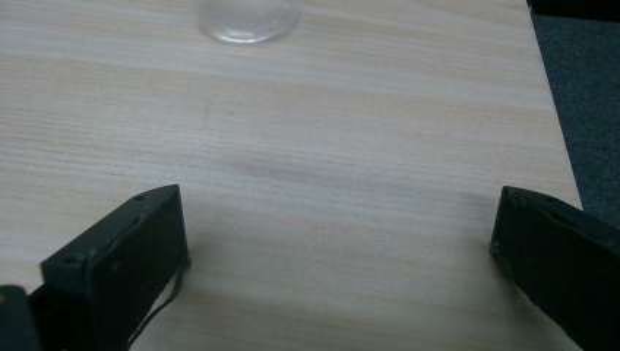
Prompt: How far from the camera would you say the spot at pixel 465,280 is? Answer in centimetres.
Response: 9.3 centimetres

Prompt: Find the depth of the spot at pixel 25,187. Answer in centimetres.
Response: 10.7 centimetres

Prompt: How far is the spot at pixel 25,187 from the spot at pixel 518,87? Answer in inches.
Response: 7.3 inches

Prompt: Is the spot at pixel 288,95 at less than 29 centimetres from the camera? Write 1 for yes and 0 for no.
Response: 1

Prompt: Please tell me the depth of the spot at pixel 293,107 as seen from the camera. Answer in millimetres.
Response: 122 millimetres

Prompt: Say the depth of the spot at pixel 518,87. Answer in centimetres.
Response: 12.7 centimetres

